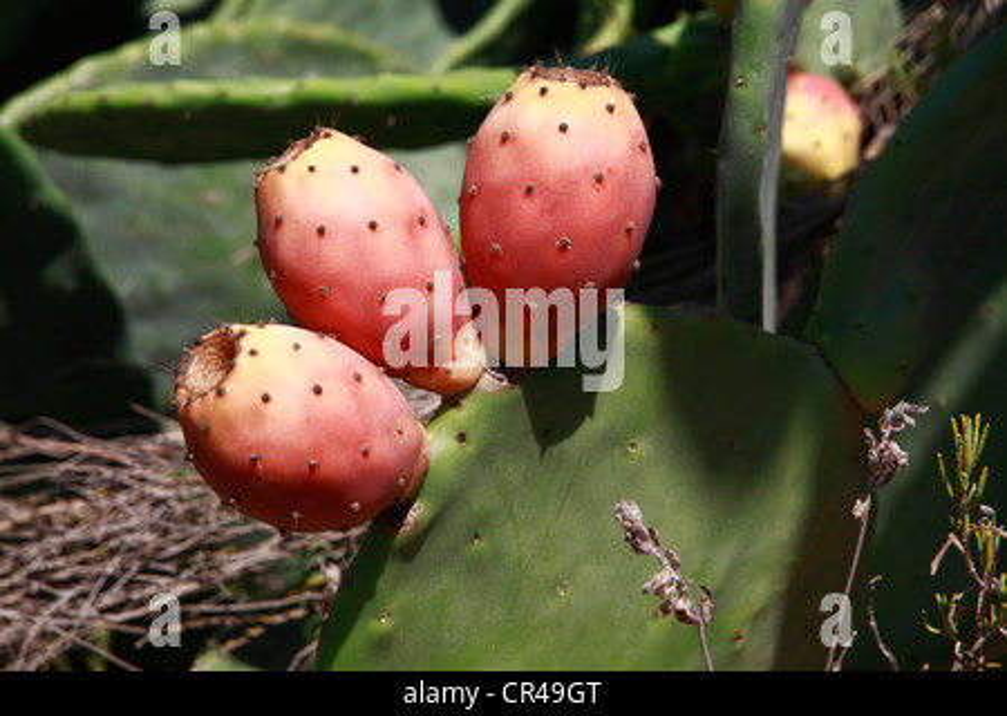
Could you figure out which of the point at (475, 352) and the yellow-green fruit near (817, 133) is farther away? Answer in a sentence. Answer: Seen from the camera, of the point at (475, 352) and the yellow-green fruit near (817, 133) the further one is the yellow-green fruit near (817, 133).
Camera distance of the pink prickly pear fruit near (553, 204) (cm)? No need to be exact. Answer in a sentence. Answer: The camera is separated from the pink prickly pear fruit near (553, 204) by 48 centimeters.
How far from the camera would you say the dried twig near (876, 479) is (cm)? No need to be exact. Answer in a sentence. Answer: The distance from the camera to the dried twig near (876, 479) is 48 centimeters.
Please tell me the depth of the point at (444, 294) as seen from the camera. (in cm) No need to be exact. Answer in a sentence. Answer: The point at (444, 294) lies at roughly 49 centimeters from the camera.
the depth at the point at (766, 603) (cm)? No need to be exact. Answer in a sentence. Answer: From the lens, the point at (766, 603) is about 54 centimeters away.
Has the point at (641, 439) got more than 100 centimeters of space between it and the camera? Answer: no
Please estimate how far the point at (641, 439) lies from the pink prickly pear fruit near (553, 204). (in cm) No need to be exact. Answer in a sentence. Answer: Going straight from the point at (641, 439) to the pink prickly pear fruit near (553, 204) covers 8 centimeters.
